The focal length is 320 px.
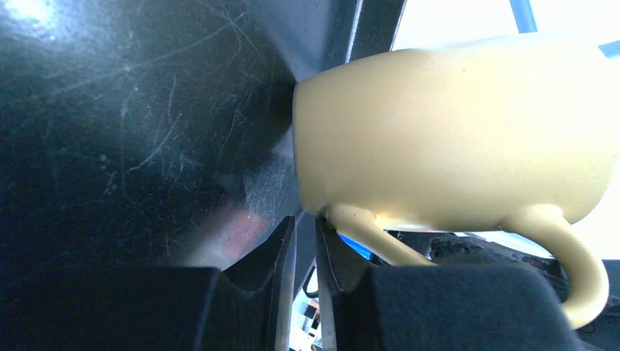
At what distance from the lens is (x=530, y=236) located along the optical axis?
0.343 feet

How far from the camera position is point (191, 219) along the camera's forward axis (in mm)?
96

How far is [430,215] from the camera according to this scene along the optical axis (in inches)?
4.48

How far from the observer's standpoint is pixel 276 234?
0.376 feet

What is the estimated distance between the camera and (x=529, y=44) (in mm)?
100

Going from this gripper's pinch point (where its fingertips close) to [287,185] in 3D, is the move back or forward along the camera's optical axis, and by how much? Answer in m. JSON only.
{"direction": "forward", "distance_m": 0.039}

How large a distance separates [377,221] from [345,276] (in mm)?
48

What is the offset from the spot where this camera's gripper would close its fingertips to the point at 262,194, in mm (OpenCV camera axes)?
(-21, -11, 3)

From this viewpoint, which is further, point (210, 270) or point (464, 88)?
point (464, 88)

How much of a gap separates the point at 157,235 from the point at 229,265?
2.58 inches

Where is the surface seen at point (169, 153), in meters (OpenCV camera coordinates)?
(-0.034, -0.006, 0.075)

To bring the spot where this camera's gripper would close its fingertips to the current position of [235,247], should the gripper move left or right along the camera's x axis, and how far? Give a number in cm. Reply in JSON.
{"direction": "left", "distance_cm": 3.3}

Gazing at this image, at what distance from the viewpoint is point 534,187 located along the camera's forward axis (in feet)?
0.333

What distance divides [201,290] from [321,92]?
0.295 feet

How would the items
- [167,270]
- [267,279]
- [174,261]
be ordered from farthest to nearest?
[174,261] > [267,279] > [167,270]

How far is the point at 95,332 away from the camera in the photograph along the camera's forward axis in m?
0.030

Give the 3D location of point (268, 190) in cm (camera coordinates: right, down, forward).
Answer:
(-2.1, 0.6, 15.8)

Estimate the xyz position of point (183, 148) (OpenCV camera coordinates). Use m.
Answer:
(-0.032, -0.008, 0.080)

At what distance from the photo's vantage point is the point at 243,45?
87 millimetres

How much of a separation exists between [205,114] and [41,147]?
1.58 inches

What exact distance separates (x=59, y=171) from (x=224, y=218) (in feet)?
0.235

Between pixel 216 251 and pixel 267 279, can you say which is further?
pixel 216 251

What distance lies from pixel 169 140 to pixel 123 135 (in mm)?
14

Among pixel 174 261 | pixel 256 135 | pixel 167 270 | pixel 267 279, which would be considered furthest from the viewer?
pixel 256 135

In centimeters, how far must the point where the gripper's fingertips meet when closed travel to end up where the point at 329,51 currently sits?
8.9

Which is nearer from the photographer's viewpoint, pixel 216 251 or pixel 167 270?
pixel 167 270

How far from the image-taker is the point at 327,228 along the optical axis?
0.120 metres
